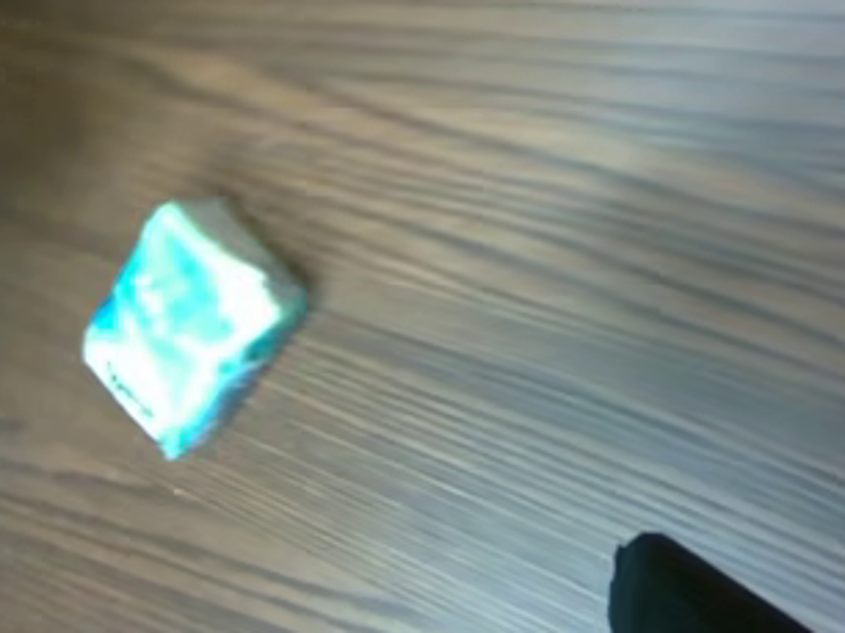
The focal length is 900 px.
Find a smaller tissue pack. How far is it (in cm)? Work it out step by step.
Pixel: (200, 316)
Edges: (119, 400), (252, 237)
Size in the image = sqrt((252 - 119)^2 + (400 - 237)^2) = 210 px
Actual size ≈ 7.2 cm
Distance = focal length * actual size / size in the image = 900 * 7.2 / 210 = 30.9 cm
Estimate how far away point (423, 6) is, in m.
0.257
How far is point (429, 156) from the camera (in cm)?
26.4
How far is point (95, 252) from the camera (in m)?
0.339
